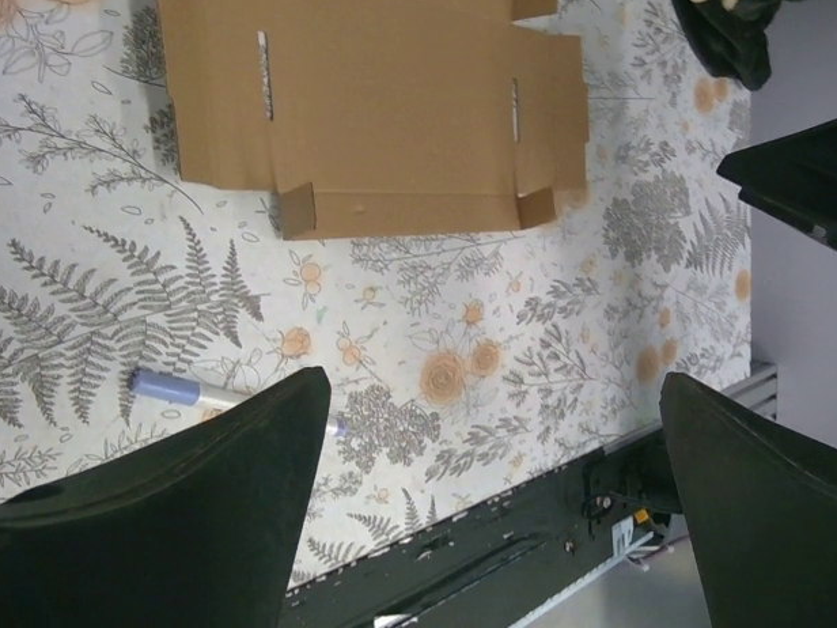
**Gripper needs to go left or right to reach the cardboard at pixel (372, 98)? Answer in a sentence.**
In the photo, the cardboard at pixel (372, 98) is found to the left of the gripper.

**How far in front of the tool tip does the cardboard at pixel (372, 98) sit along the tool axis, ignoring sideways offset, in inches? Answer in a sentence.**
To be level with the cardboard at pixel (372, 98), the gripper must still advance 10.5 in.

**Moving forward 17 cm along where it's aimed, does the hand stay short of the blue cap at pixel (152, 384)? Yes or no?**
No

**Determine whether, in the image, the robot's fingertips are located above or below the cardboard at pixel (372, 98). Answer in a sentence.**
In the image, the robot's fingertips are below the cardboard at pixel (372, 98).

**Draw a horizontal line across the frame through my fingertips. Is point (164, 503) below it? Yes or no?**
Yes.

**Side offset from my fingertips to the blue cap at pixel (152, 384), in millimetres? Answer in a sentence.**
Relative to the jaws, the side-to-side position of the blue cap at pixel (152, 384) is 180 mm to the left.

